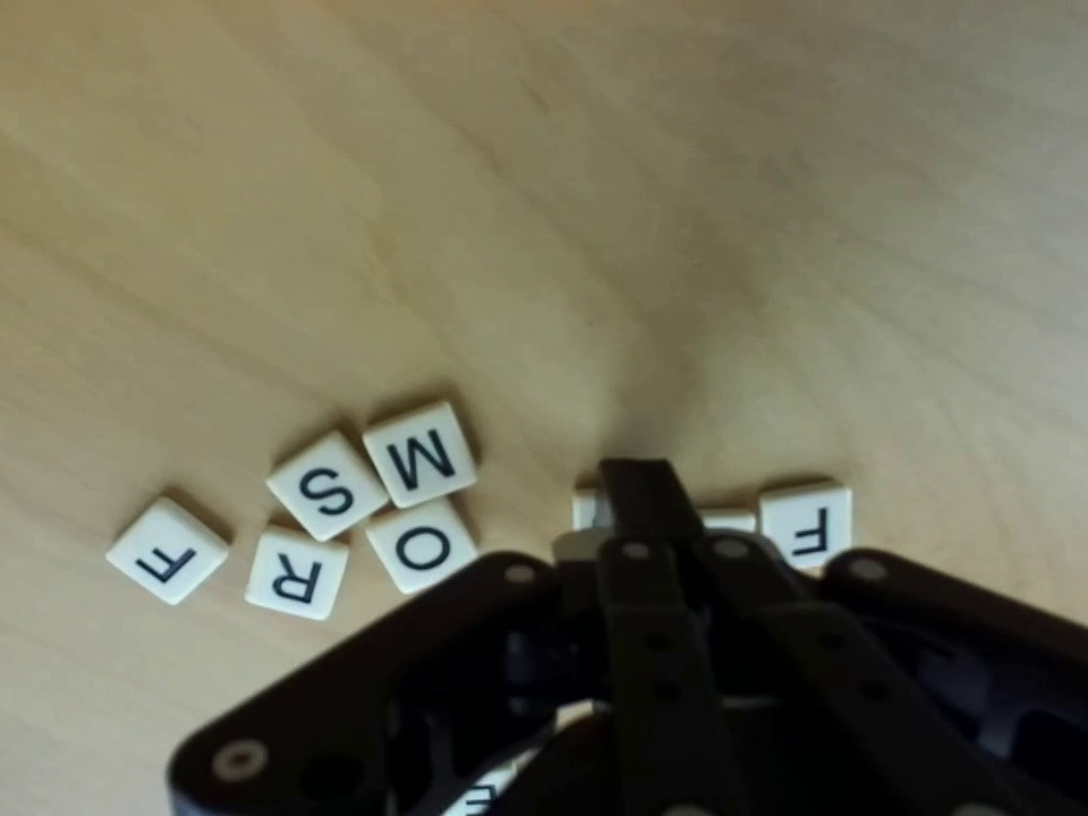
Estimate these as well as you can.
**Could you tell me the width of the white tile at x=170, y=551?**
Maybe 0.7 inches.

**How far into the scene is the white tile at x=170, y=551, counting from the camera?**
The depth is 6.7 inches.

